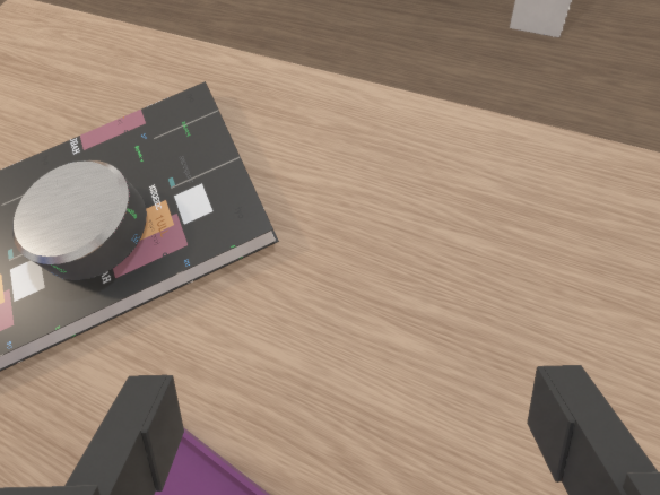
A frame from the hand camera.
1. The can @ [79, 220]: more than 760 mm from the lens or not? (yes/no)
No
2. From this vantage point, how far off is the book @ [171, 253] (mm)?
357 mm
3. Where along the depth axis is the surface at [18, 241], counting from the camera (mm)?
338 mm
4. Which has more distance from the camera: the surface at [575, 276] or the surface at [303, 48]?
The surface at [303, 48]
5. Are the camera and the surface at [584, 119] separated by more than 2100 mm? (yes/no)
No
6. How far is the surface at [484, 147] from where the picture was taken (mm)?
381 mm
